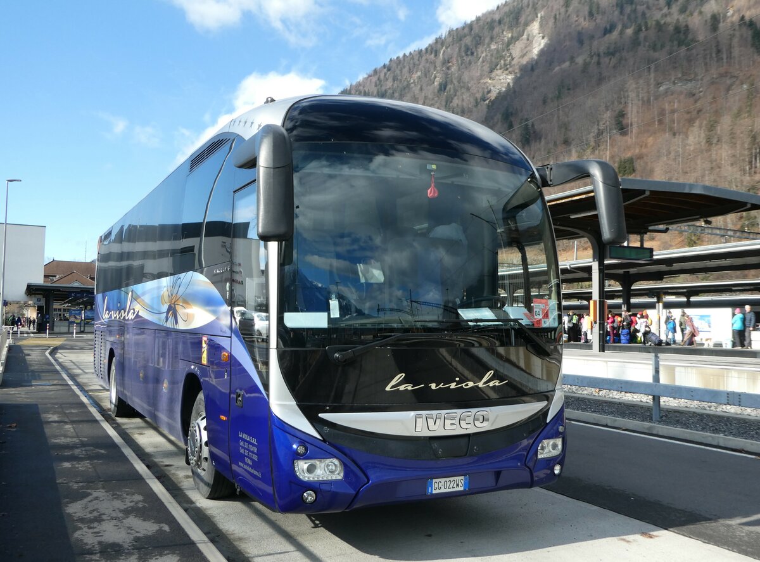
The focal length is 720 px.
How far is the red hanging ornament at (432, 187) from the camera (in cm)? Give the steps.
Edges: (431, 172), (435, 198)
Physical span ~ 19.3 cm
Span in pixels = sqrt((435 - 431)**2 + (198 - 172)**2) = 26 px
Depth = focal length * physical span / span in pixels = 720 * 19.3 / 26 = 534.5 cm
